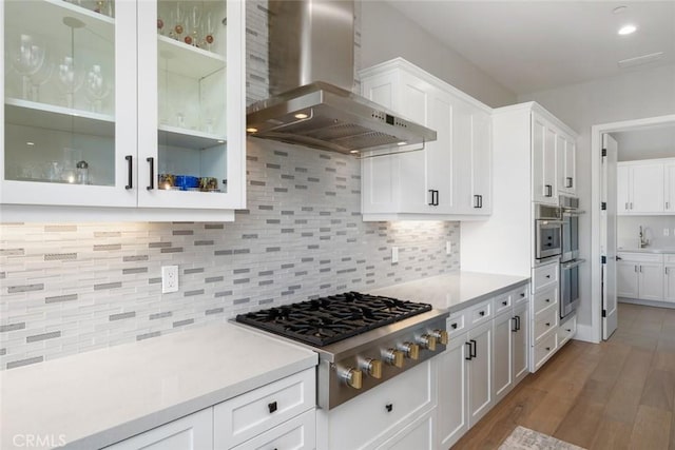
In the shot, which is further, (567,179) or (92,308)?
(567,179)

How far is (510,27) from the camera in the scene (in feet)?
10.5

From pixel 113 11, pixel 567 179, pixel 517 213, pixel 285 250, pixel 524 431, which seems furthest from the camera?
pixel 567 179

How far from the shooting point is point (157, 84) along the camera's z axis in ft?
4.26

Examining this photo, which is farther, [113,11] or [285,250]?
[285,250]

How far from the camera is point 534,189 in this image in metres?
3.26

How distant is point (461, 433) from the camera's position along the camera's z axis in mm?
2365

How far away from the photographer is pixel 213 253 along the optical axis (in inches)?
70.9

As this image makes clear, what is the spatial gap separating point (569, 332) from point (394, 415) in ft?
10.8

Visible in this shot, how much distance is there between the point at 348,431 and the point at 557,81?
448 centimetres

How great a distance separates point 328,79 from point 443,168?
3.74ft

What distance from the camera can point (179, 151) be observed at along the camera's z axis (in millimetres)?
1400

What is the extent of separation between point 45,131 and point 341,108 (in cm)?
97

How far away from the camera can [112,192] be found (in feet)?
3.85

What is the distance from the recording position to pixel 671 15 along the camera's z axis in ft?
9.80

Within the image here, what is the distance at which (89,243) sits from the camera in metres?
1.43

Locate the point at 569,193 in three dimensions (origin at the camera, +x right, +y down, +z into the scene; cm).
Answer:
(243, -33, 411)

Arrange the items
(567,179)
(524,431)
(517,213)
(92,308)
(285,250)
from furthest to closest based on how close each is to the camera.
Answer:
(567,179) > (517,213) > (524,431) > (285,250) > (92,308)

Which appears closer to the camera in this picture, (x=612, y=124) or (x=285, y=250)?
(x=285, y=250)

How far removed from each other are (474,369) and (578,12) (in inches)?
107

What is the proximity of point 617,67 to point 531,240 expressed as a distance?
7.58ft

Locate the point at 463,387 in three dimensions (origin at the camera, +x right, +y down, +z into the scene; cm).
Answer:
(76, 97, 235)

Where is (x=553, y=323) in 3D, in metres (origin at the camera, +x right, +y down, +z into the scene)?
(2.02, 0.92, 3.67)
